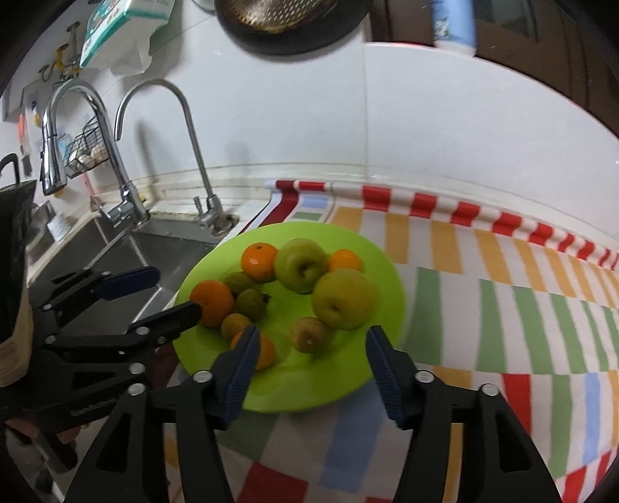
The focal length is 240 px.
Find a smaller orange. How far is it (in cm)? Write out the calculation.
Position in the image: (259, 255)
Endpoints: (257, 281), (260, 242)
Size in the image = sqrt((260 - 257)**2 + (281 - 242)**2) = 39 px
Real size ~ 3.9 cm
Distance from the camera = focal length * real size / size in the image = 240 * 3.9 / 39 = 24.0 cm
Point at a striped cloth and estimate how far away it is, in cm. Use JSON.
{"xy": [512, 301], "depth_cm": 19.4}
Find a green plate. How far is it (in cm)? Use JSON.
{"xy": [301, 381], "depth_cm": 15.5}
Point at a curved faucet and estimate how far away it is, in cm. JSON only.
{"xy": [213, 217], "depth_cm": 34.1}
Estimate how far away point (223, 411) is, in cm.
6.3
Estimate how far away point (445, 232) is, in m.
0.29
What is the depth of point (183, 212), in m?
0.43
